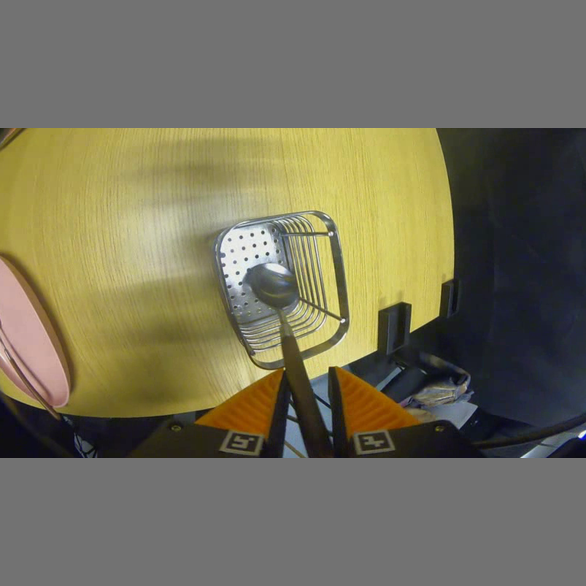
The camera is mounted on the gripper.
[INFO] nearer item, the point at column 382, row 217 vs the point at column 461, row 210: The point at column 382, row 217.
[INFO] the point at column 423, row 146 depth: 0.304 meters.
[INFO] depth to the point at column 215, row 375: 0.249 meters.
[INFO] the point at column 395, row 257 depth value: 0.325 meters.
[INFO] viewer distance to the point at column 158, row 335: 0.214 meters.
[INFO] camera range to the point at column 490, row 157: 0.311 meters.
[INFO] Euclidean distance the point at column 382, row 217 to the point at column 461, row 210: 0.326 meters.
